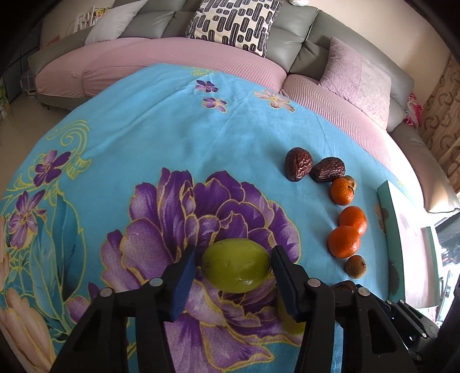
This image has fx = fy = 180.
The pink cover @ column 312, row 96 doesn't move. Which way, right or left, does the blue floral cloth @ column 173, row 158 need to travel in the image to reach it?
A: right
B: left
A
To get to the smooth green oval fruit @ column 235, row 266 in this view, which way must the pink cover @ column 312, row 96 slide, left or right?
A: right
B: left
B
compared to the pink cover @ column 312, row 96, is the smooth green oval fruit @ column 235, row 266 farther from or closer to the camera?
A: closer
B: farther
A
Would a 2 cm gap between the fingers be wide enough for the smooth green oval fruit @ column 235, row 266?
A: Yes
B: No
B
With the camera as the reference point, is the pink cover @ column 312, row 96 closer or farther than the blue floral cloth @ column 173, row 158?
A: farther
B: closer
A
